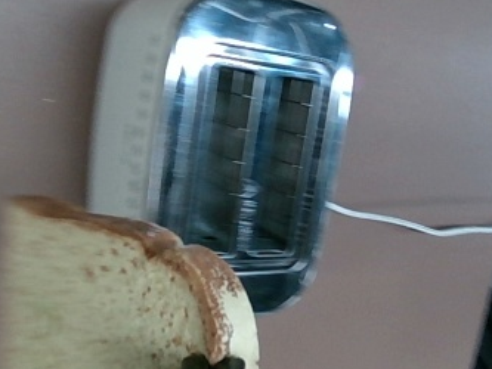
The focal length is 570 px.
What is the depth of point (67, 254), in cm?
20.2
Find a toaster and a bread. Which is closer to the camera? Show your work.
Toaster: at (225, 95), depth ≈ 40.9 cm
Bread: at (107, 301), depth ≈ 18.6 cm
Comparison: 18.6 < 40.9
Answer: bread
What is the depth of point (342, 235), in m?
0.711
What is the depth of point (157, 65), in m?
0.391
